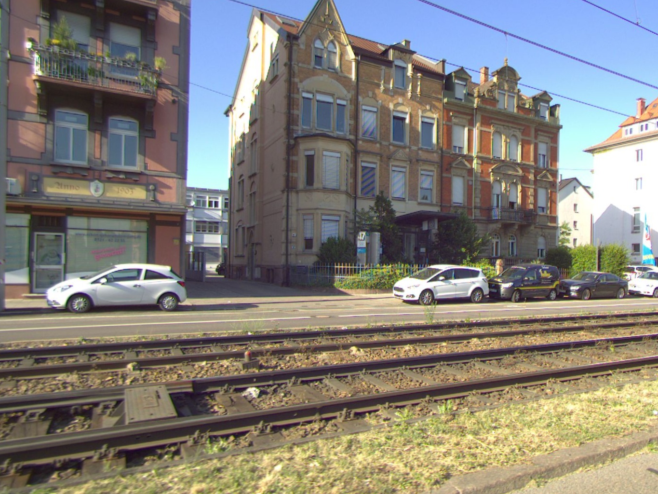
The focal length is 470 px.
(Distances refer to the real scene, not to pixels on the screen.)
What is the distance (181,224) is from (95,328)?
10.4 m

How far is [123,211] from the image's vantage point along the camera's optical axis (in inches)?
788

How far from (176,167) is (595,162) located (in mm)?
54580

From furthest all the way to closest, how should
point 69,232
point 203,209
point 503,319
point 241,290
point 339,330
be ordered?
point 203,209, point 241,290, point 69,232, point 503,319, point 339,330

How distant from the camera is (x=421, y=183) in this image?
109 ft

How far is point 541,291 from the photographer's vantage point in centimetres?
2323

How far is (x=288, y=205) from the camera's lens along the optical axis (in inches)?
1146

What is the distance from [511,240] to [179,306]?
2789 cm

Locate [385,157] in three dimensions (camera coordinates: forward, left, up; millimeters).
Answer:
(31904, -3892, 5753)

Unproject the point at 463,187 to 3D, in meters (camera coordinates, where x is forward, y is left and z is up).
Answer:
(34.56, -10.08, 4.24)

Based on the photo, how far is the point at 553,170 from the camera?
38.4 metres

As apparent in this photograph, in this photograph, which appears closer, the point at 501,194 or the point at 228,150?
the point at 501,194

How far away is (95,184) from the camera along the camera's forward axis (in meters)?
19.7

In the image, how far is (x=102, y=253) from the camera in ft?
65.0

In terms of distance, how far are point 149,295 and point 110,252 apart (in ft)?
15.4

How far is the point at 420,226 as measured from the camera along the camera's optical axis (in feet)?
115

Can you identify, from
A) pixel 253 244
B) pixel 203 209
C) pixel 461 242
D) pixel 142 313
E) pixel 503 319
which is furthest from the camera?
pixel 203 209

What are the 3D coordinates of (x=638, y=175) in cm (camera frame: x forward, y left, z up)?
(5180, -3601, 803)

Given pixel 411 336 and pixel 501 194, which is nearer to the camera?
pixel 411 336

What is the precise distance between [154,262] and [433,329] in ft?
34.1

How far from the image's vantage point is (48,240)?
19.9 metres

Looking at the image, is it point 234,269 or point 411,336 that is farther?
point 234,269

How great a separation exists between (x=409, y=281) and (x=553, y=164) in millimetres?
25077
